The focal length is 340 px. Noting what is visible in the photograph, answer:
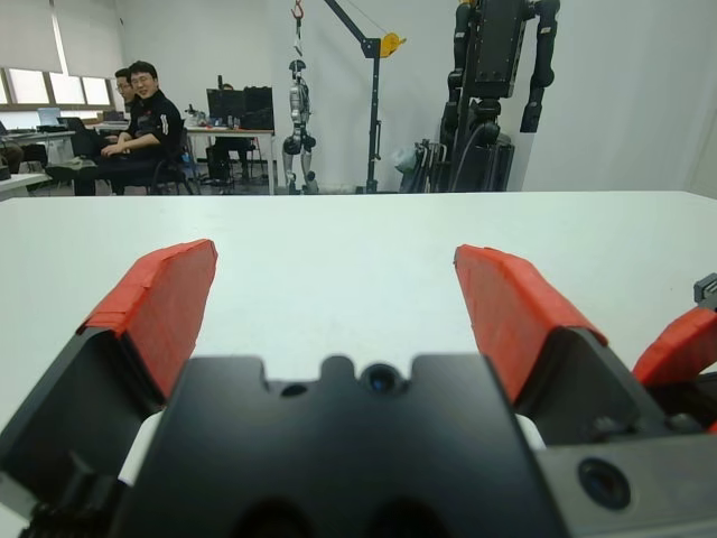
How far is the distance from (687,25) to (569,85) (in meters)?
0.89

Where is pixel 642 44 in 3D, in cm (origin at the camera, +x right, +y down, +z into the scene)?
(214.4, -167.0, 225.8)

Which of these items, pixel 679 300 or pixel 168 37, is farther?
pixel 168 37

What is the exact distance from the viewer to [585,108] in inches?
96.97

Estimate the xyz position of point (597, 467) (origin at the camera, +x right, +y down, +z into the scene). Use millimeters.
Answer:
(37, 27, 47)

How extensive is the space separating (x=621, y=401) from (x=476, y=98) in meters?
1.83

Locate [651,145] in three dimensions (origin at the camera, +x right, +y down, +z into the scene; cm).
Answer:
(240.1, -104.7, 251.3)

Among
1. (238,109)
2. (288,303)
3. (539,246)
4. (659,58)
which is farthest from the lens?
(238,109)

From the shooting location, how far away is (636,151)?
2.54 m

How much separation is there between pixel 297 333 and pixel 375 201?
1.583ft

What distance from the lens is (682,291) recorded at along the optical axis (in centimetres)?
30.5

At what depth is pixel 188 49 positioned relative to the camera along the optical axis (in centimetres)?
359.0

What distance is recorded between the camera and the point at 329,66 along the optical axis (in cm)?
277.3

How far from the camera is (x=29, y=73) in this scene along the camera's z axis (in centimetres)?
322.1

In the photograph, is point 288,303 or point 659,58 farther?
point 659,58

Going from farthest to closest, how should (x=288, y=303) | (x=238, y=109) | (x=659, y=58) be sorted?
(x=238, y=109) > (x=659, y=58) > (x=288, y=303)

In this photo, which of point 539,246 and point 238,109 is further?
point 238,109

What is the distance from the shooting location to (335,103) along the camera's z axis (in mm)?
2892

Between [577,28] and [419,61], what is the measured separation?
1.08 meters

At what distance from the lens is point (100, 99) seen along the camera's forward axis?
388.2 centimetres

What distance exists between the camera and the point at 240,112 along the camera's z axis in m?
3.48

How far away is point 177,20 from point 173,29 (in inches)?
3.98

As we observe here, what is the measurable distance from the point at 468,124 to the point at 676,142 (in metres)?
2.15
